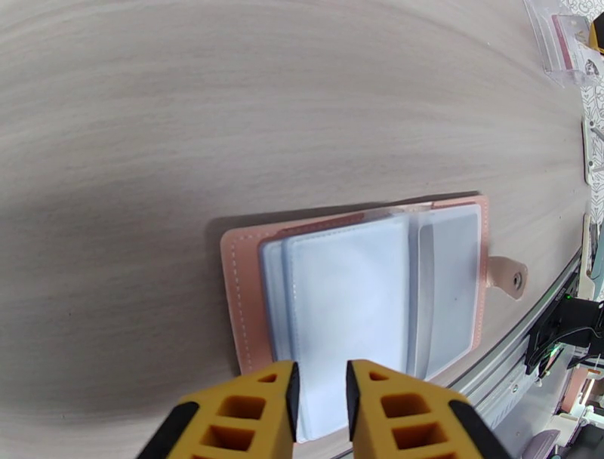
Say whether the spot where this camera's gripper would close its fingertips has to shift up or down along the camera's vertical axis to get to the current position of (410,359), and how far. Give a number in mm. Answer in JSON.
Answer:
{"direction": "down", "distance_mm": 23}

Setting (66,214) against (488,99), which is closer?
(66,214)

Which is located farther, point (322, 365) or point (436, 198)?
point (436, 198)

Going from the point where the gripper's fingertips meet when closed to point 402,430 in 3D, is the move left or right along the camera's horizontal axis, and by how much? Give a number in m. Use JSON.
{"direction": "right", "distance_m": 0.017}

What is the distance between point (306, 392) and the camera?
0.116m

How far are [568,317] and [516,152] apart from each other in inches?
10.03

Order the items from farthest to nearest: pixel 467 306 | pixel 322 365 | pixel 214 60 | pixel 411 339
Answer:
pixel 467 306
pixel 411 339
pixel 322 365
pixel 214 60

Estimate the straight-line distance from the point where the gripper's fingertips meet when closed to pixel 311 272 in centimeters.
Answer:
3.9

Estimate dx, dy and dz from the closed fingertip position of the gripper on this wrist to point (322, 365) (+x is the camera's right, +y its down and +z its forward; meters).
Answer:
(0.001, 0.009, 0.029)

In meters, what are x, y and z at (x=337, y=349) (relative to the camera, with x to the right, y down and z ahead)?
(0.010, 0.051, 0.122)

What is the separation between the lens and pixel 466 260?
0.556 feet

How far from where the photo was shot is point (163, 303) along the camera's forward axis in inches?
3.74

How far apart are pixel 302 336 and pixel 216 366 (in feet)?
0.115

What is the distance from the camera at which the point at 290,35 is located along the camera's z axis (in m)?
0.111

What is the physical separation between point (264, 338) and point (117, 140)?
87 mm

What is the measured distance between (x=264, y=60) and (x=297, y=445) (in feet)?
0.566

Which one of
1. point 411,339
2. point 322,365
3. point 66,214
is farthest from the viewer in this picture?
point 411,339

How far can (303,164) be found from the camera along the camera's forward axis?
0.118 m

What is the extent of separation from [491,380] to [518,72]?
28.8cm

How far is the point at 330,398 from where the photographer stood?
122 mm

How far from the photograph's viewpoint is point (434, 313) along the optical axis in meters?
0.156

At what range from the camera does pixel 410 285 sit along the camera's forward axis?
0.468 ft

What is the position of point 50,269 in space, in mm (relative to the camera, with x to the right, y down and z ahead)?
(-86, 15, 74)

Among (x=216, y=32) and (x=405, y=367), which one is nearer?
(x=216, y=32)

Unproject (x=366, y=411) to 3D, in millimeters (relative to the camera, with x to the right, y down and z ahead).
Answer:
(12, 42, 61)

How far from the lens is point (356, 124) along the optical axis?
0.129m

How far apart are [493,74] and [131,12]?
23.6 cm
